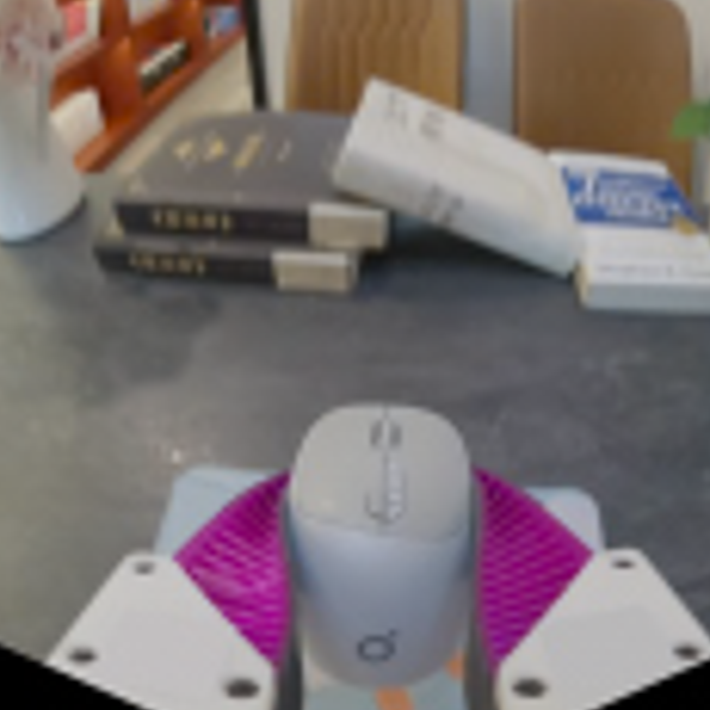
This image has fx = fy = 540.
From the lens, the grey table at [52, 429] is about 348 mm away.
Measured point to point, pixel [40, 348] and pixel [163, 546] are 216 mm apart.
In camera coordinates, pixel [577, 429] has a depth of 335 mm.
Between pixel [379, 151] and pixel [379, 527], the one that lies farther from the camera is pixel [379, 151].
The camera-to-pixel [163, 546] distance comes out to 293 mm.
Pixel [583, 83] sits 851 mm from the camera.
